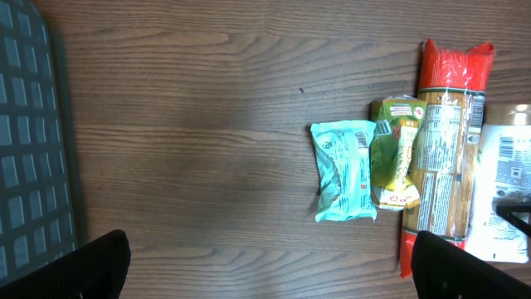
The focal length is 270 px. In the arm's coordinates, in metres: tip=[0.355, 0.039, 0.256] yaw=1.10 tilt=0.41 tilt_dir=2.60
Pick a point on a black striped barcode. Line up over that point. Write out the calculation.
Black striped barcode: at (478, 102)
Going straight down, the gripper lands at: (259, 165)
Gap right in the image ≈ 0.265 m
Gap up in the image ≈ 0.082 m
Image right, in the arm's axes = (cos(yaw), sin(yaw)) = (cos(1.10), sin(1.10)) = (0.454, 0.891)
Image up, in the arm's axes = (-sin(yaw), cos(yaw)) = (-0.891, 0.454)
Move = gap right × image right + gap up × image up = 0.265 × (0.454, 0.891) + 0.082 × (-0.891, 0.454) = (0.047, 0.273) m
Target = tip + move = (0.355, 0.039) + (0.047, 0.273) = (0.402, 0.312) m
Distance to move = √(0.047² + 0.273²) = 0.277 m
Lined up before moving (within 0.02 m)? 0.277 ≥ 0.02, so no
